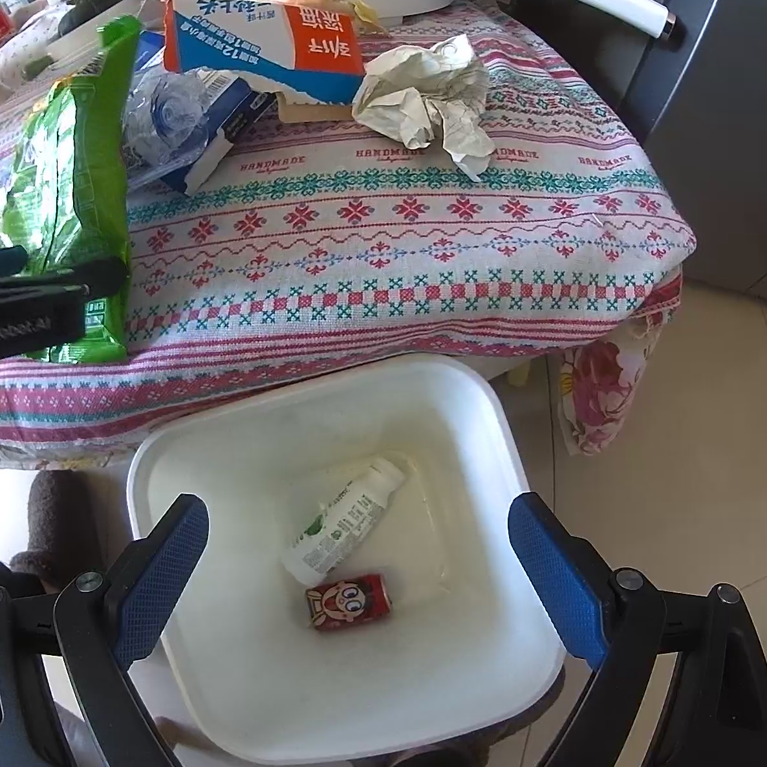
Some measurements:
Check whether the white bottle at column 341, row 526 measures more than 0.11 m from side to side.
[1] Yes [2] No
2

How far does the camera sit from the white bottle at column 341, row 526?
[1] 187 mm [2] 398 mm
2

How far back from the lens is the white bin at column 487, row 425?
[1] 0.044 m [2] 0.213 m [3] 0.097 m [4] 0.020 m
2

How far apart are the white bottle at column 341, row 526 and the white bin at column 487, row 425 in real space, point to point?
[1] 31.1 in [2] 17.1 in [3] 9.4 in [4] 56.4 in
3

